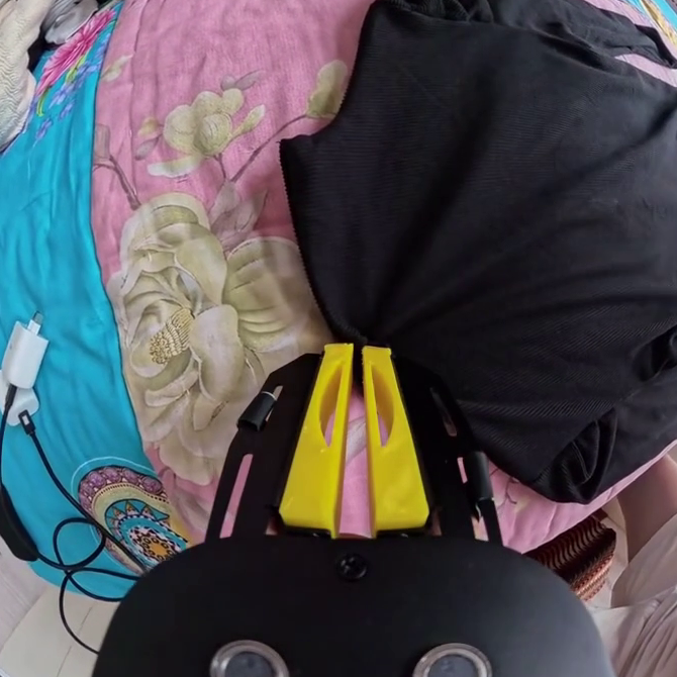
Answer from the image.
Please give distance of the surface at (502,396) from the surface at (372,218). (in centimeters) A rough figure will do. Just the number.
14
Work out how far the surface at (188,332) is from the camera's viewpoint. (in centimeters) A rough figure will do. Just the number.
17
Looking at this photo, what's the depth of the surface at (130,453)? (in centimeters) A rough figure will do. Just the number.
17
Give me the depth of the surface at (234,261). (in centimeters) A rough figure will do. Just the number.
16
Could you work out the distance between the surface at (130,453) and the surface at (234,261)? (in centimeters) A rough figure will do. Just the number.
16
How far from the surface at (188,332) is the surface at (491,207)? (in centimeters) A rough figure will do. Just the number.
20
